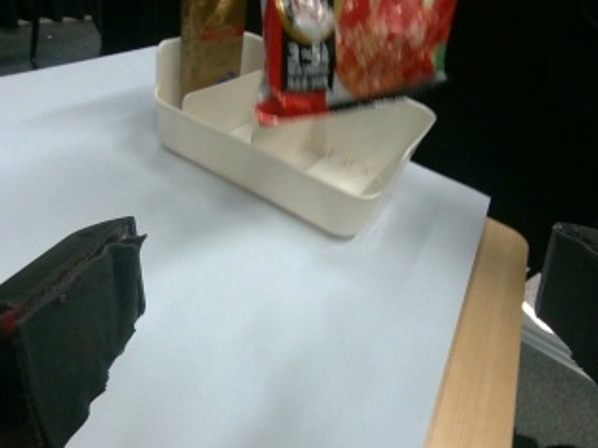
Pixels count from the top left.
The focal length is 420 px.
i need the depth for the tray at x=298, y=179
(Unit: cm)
33.2 cm
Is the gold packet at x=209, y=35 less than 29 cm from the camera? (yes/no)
no
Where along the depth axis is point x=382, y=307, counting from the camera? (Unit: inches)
12.2 in
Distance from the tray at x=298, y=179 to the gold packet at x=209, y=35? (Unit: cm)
15.9 cm
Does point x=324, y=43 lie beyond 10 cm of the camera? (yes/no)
yes
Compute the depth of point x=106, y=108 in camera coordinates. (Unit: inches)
16.9 in
